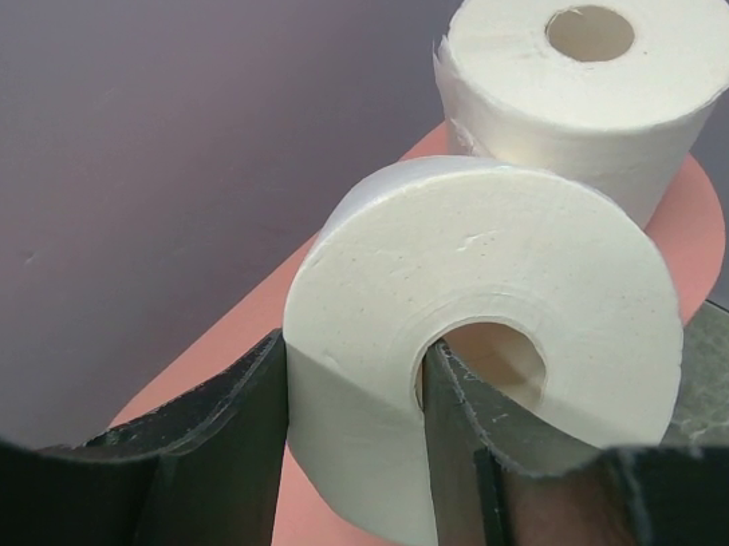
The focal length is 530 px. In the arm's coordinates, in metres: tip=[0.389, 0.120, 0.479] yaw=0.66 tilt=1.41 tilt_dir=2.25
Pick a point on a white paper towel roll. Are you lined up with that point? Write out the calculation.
White paper towel roll: pixel (584, 67)
Going straight down, the gripper lands at: (360, 343)
Gap right in the image ≈ 0.082 m
Gap up in the image ≈ 0.114 m
Image right, in the arm's axes = (cos(yaw), sin(yaw)) = (cos(0.66), sin(0.66)) = (0.790, 0.613)
Image up, in the arm's axes = (-sin(yaw), cos(yaw)) = (-0.613, 0.790)
Move = gap right × image right + gap up × image up = 0.082 × (0.790, 0.613) + 0.114 × (-0.613, 0.790) = (-0.005, 0.140) m
Target = tip + move = (0.389, 0.120) + (-0.005, 0.140) = (0.384, 0.260) m
Distance to move = √((-0.005)² + 0.140²) = 0.140 m
Lined up (within 0.02 m)? 0.140 ≥ 0.02, so no
